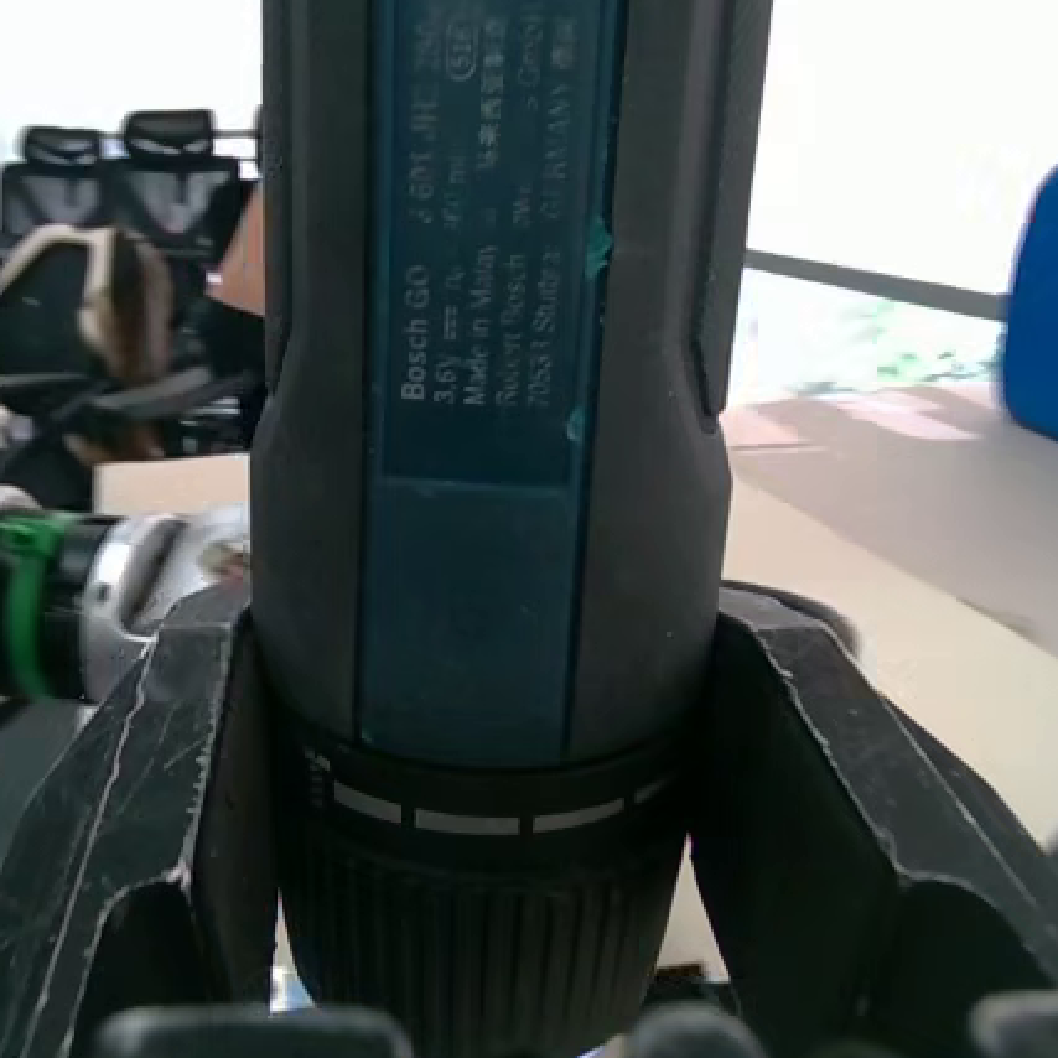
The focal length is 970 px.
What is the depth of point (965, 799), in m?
0.061
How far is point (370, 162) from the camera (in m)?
0.062
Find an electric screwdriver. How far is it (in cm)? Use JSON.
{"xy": [514, 90], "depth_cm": 6.0}
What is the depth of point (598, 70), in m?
0.059
